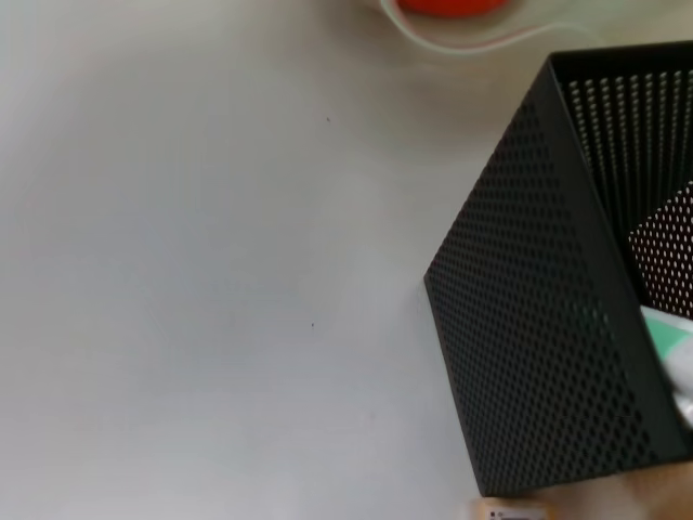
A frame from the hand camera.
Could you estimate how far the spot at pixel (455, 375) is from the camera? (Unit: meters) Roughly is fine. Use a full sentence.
Measured from the camera, the spot at pixel (455, 375) is 0.20 m away.
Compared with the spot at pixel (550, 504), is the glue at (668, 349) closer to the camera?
yes
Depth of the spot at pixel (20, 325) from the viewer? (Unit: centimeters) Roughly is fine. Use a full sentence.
In camera coordinates, the spot at pixel (20, 325) has a depth of 20 cm.
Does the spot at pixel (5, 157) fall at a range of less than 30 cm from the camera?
yes
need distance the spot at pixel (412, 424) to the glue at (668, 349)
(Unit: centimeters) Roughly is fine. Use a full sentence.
The distance from the spot at pixel (412, 424) to the glue at (668, 349) is 12 cm.
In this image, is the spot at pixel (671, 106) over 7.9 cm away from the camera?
yes
